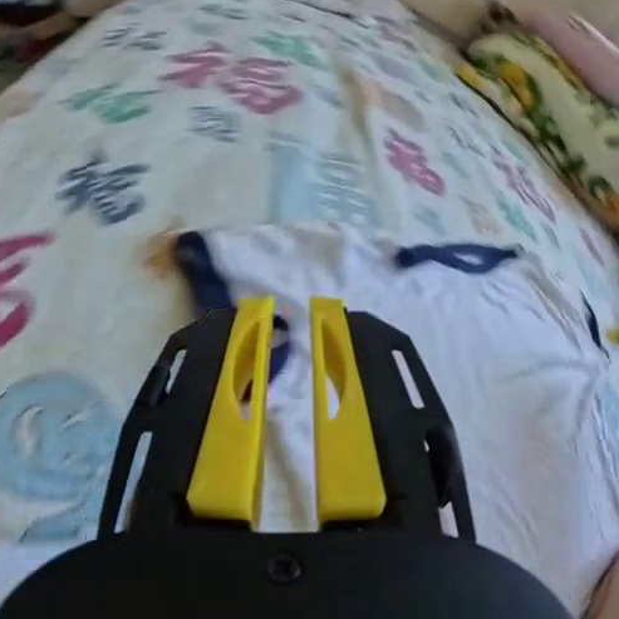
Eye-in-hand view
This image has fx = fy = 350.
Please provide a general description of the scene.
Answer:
A black gripper with two yellow fingers is positioned above a white garment with dark navy trim. The garment lies on a pale bedspread printed with colourful lettering and figures. Further bedding, including a piece with a green and yellow pattern, is visible at the upper right.
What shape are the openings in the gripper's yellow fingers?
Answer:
Elongated, roughly half-oval
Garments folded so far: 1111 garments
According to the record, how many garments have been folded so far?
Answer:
1111 garments
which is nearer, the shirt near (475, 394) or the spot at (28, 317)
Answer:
The spot at (28, 317).
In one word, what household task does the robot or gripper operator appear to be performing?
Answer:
Folding
